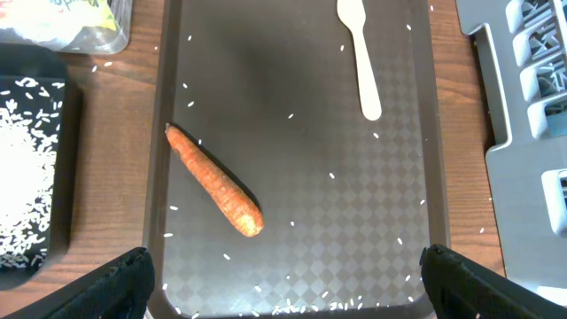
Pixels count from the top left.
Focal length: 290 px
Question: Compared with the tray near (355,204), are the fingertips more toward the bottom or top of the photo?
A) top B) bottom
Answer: B

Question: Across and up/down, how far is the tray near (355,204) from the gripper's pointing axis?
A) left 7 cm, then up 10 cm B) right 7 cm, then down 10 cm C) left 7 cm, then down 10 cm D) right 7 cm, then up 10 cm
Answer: B

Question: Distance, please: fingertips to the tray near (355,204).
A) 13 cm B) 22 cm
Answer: B

